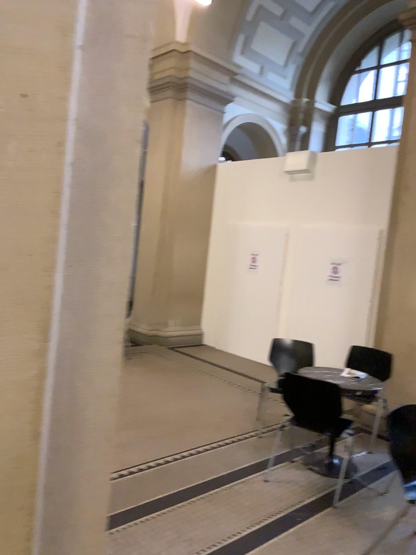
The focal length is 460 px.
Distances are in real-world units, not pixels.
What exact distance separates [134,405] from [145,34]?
3820 millimetres

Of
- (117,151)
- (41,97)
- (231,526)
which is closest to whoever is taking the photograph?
(41,97)

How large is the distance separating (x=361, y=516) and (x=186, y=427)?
1.67 m

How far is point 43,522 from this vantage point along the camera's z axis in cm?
128

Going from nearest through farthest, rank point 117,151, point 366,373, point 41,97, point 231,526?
1. point 41,97
2. point 117,151
3. point 231,526
4. point 366,373

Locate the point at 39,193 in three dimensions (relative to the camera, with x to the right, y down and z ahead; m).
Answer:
(-0.38, -0.19, 1.04)

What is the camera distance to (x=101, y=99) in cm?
122

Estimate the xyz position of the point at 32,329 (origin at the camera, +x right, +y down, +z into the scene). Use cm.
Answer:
(-40, 12, 106)

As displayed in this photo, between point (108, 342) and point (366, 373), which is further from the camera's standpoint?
point (366, 373)

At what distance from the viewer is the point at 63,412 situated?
1270 millimetres

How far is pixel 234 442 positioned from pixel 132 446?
0.87 metres

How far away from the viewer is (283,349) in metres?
4.52

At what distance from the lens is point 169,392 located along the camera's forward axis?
16.3 ft

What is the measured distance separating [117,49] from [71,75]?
14 centimetres

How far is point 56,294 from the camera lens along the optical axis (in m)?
1.23

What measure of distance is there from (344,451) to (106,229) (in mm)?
2742

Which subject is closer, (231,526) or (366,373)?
(231,526)

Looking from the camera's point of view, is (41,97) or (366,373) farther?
(366,373)

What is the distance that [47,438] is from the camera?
1.26m

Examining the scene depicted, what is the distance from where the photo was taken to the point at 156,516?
2.75 meters

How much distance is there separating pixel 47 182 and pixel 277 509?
2.66 meters

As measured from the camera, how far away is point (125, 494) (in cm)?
293

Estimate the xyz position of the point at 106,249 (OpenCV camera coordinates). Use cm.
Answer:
(-28, -7, 127)
